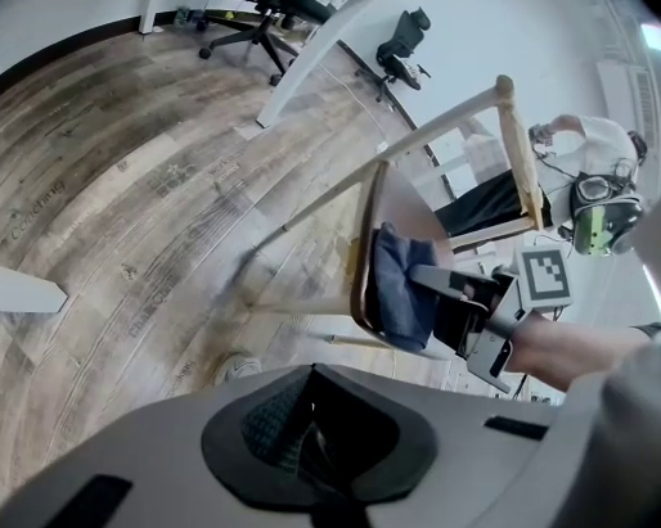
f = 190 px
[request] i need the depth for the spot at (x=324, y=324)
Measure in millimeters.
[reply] Roughly 685 mm.
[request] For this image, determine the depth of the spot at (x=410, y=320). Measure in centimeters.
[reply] Roughly 22.5 cm.
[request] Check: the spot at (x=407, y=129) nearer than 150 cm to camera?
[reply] Nope.
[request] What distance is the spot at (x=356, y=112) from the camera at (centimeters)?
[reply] Roughly 133.0 cm.
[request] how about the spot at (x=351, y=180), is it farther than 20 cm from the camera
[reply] Yep.
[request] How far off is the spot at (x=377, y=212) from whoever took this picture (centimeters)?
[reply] Roughly 28.1 cm.
